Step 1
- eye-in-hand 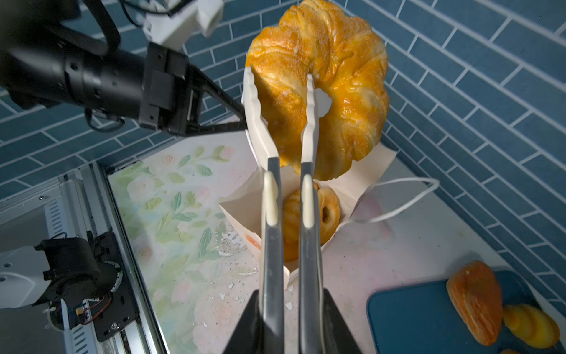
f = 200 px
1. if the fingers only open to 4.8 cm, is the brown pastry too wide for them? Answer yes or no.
yes
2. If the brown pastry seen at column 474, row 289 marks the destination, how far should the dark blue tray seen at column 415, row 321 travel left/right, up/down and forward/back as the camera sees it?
12.2 cm right, then 6.4 cm up, then 0.4 cm back
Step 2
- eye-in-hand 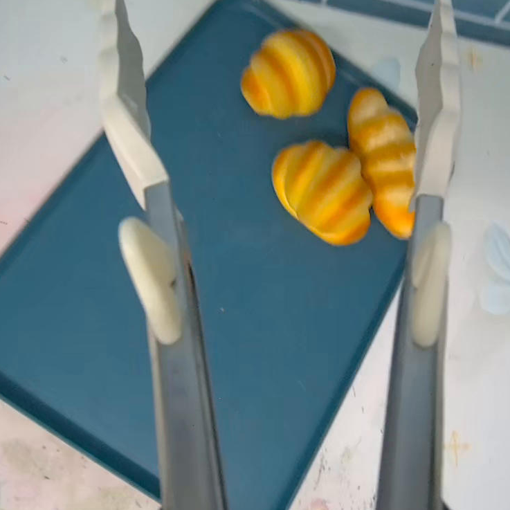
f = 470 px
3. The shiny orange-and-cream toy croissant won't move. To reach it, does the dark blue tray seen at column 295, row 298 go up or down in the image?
up
